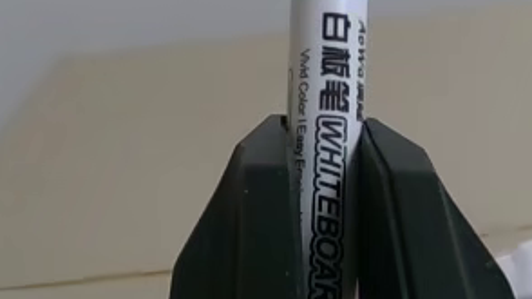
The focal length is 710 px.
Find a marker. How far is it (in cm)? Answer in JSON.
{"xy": [326, 124], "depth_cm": 11.9}
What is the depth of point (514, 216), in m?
0.451
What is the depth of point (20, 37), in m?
0.946
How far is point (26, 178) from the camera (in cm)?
61.1
